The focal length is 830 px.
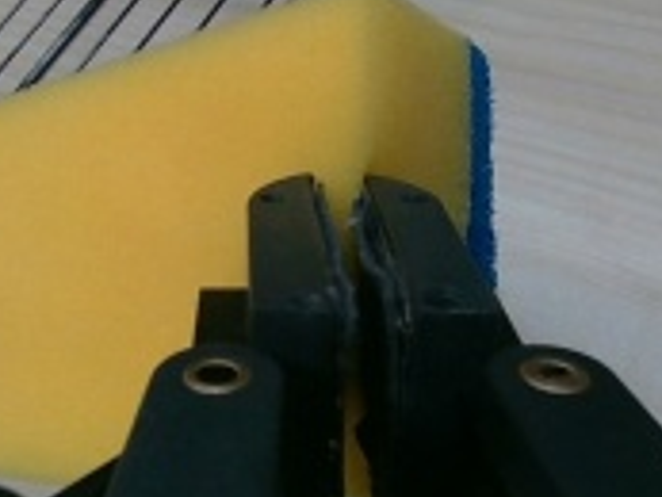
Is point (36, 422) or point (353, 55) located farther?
point (36, 422)

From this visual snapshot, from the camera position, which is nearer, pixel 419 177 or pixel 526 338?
pixel 419 177

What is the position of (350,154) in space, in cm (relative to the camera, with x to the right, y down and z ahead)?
(0.2, -1.3, 11.2)

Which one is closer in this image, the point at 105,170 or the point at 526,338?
the point at 105,170

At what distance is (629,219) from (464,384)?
0.209 meters

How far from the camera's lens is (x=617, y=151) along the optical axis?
28.3cm

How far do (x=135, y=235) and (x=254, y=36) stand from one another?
0.130 ft

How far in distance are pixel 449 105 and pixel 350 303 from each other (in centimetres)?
6.6

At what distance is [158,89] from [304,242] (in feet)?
0.223

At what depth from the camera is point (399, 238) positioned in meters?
0.089

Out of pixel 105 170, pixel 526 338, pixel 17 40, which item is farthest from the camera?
pixel 17 40

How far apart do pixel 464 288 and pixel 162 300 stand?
6.6 centimetres

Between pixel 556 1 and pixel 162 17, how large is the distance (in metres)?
0.165

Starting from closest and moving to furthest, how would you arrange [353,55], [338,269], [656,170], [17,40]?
[338,269] < [353,55] < [656,170] < [17,40]

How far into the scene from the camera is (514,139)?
0.293 m

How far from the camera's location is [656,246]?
10.36 inches

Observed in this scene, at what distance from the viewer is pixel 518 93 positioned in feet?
0.993

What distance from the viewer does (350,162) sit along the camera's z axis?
112mm

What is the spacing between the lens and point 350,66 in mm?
115

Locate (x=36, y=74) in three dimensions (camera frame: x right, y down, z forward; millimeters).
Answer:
(-130, -77, 355)

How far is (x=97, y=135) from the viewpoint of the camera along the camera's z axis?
0.155 m

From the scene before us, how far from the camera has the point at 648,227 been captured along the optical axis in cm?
26.7

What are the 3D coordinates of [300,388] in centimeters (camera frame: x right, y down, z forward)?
(-0.3, 1.3, 7.9)
